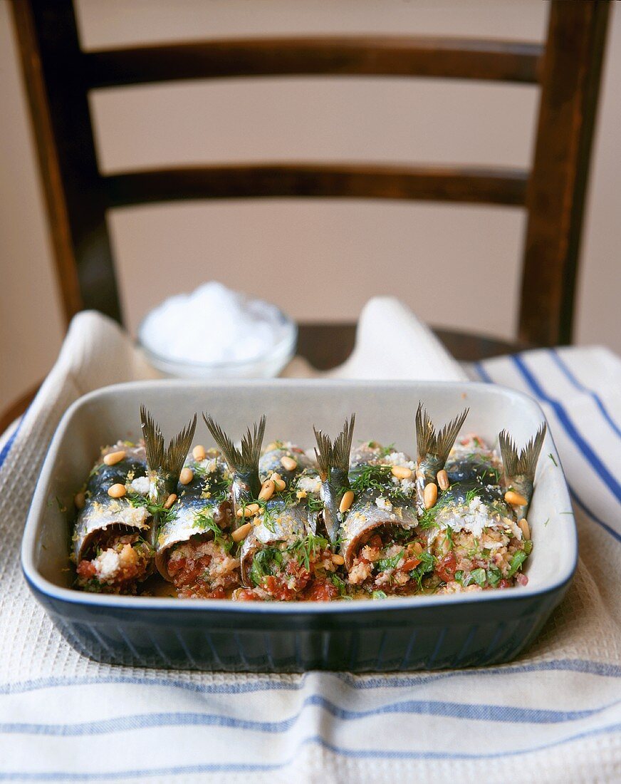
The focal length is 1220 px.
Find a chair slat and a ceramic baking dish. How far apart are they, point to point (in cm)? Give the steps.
Chair slat: pixel (317, 58), depth ≈ 83.1 cm
Ceramic baking dish: pixel (296, 623), depth ≈ 52.0 cm
Offset in the image plane ≈ 32.6 cm
Depth offset = 83.1 − 52.0 = 31.1 cm
Straight-line distance = √(offset in the image plane² + depth offset²) = √(32.6² + 31.1²) = 45.1 cm
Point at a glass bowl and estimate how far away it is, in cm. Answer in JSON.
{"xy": [228, 368], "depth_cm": 75.5}
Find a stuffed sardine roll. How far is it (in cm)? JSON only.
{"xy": [481, 518], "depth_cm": 57.1}
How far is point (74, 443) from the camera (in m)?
0.621
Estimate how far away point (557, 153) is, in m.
0.828
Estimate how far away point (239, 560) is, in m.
0.573
